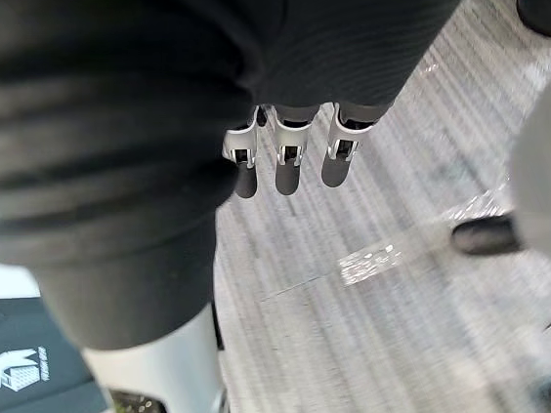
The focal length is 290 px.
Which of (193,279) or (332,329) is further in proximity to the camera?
(332,329)

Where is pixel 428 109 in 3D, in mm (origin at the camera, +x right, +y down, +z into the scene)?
(295, -187, 581)

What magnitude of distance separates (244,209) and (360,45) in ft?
2.22

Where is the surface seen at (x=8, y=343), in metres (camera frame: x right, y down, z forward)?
(-0.532, 0.273, 0.570)

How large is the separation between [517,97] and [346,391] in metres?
0.62

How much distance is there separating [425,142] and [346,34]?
58.9 cm

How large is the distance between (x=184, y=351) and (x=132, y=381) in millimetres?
11

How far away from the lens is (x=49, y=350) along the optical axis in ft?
2.09

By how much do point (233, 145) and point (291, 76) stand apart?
0.241ft

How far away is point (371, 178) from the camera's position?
611 millimetres

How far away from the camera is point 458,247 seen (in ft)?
1.74

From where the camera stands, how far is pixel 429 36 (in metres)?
0.07

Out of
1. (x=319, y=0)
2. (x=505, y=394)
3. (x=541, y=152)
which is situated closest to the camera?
(x=319, y=0)

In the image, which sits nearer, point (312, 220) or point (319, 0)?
point (319, 0)

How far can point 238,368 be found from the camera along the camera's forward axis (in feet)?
2.26

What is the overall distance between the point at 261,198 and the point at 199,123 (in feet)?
2.19

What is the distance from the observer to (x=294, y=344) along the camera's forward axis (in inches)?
25.13

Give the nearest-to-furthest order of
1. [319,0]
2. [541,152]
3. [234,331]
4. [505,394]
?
[319,0] → [541,152] → [505,394] → [234,331]

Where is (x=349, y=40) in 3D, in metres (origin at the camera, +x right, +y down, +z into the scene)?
(0.016, -0.035, 0.063)

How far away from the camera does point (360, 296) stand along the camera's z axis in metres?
0.59

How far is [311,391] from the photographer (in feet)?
2.00

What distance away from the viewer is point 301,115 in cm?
12.2

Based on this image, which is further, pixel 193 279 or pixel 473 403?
pixel 473 403
